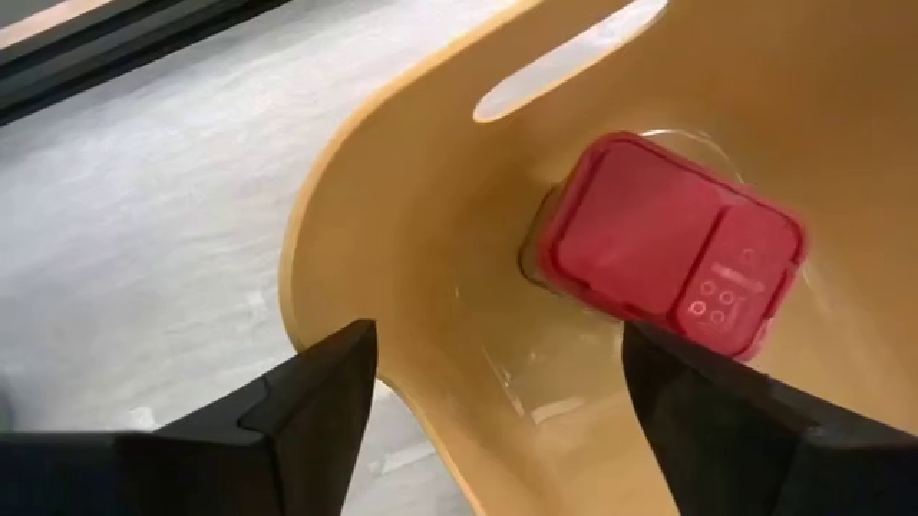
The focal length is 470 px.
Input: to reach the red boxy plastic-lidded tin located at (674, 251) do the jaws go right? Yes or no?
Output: Yes
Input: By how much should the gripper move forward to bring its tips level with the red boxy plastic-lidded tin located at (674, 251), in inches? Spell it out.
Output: One inch
